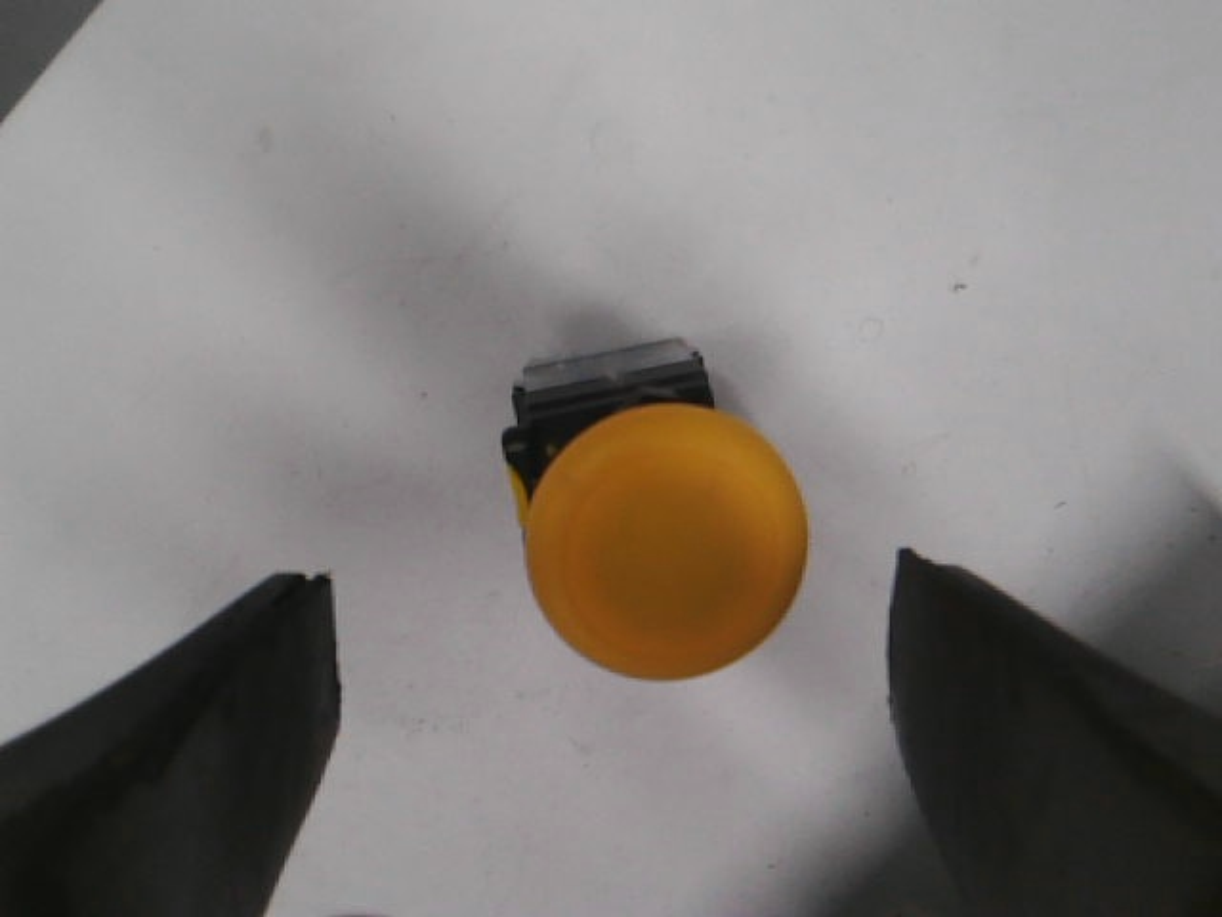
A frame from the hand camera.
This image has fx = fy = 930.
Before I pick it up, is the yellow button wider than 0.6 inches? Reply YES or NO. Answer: YES
